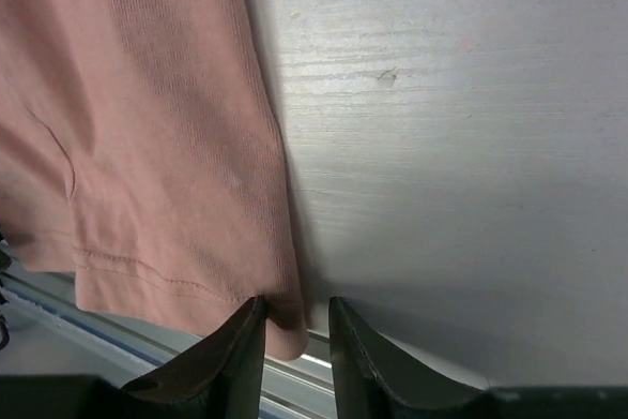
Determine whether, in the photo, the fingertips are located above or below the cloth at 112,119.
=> below
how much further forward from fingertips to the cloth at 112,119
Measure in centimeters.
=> roughly 5 centimeters
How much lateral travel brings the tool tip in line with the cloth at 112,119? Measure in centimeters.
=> left 6 centimeters
